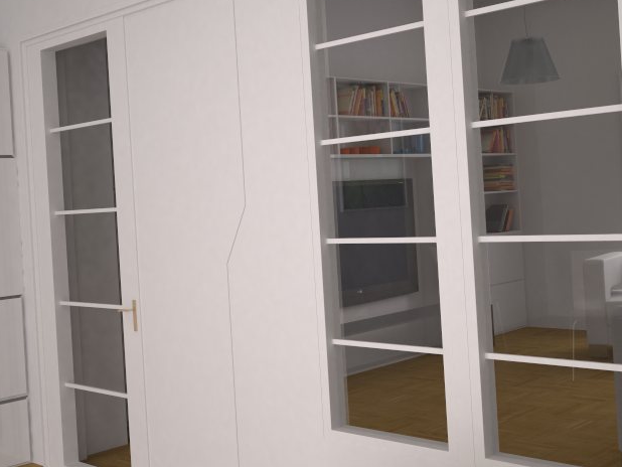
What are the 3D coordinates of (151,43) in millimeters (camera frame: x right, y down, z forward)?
(-778, -929, 4398)

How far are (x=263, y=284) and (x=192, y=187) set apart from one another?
641 mm

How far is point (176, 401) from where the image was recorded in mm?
4439

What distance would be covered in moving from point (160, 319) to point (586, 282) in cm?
234

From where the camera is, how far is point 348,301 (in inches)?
142

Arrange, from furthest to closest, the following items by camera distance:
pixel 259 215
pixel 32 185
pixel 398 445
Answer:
pixel 32 185, pixel 259 215, pixel 398 445

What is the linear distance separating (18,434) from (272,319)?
7.74 ft

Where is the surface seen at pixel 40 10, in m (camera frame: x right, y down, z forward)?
(-1.53, -1.27, 5.16)

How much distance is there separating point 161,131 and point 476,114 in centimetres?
184

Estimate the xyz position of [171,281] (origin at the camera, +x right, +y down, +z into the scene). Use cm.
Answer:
(-67, 23, 441)

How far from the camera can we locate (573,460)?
2919 mm

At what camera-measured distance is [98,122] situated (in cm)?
485

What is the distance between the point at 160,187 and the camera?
442cm

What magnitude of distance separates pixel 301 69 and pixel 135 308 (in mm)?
1660

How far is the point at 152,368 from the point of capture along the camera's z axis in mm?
4572

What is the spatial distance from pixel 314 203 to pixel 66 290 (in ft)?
7.21

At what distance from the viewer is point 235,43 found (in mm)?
3945

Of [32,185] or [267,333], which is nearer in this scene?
[267,333]

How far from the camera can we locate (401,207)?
3.38m

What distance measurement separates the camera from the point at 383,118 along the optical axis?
3.41 m

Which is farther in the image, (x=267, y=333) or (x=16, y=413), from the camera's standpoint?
(x=16, y=413)

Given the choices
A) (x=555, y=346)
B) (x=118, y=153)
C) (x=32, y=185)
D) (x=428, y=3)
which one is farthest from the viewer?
(x=32, y=185)

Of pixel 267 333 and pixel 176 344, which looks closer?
pixel 267 333
